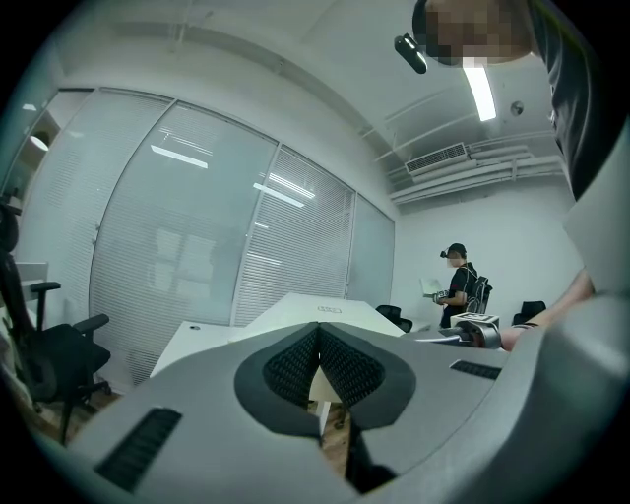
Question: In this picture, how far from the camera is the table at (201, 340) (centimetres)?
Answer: 57.4 cm

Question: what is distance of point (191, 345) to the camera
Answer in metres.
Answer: 0.499 m

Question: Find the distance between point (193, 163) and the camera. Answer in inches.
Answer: 29.9 in

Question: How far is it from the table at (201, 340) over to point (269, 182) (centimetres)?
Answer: 115.6 cm

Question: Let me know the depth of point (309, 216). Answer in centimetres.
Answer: 130.9 cm

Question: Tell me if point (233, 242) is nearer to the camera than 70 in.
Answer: Yep

